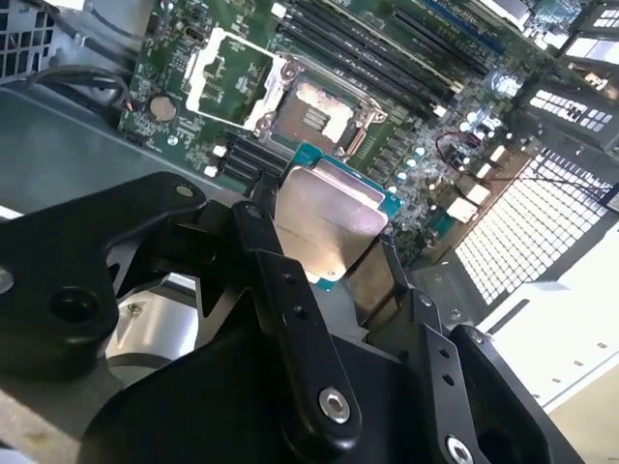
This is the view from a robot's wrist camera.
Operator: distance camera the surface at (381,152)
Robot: 33.1 centimetres
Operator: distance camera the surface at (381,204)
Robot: 14.1 centimetres
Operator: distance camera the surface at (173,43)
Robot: 29.2 centimetres
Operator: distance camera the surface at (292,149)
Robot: 33.5 centimetres
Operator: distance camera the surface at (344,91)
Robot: 31.0 centimetres
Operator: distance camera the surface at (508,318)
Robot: 26.1 centimetres
